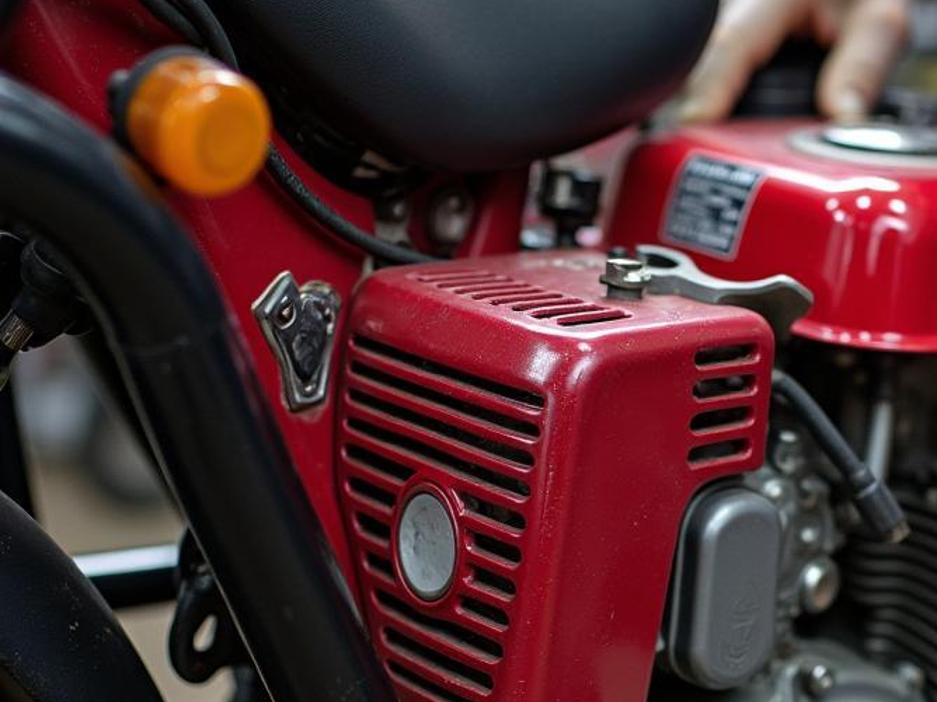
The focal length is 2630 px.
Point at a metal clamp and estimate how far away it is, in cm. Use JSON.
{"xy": [724, 290], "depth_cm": 98.8}
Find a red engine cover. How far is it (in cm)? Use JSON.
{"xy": [929, 233], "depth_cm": 103.3}
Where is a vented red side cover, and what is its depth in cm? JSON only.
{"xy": [536, 486], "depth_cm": 92.7}
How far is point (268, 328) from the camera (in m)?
0.962
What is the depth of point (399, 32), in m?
0.948
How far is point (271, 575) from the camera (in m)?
0.888
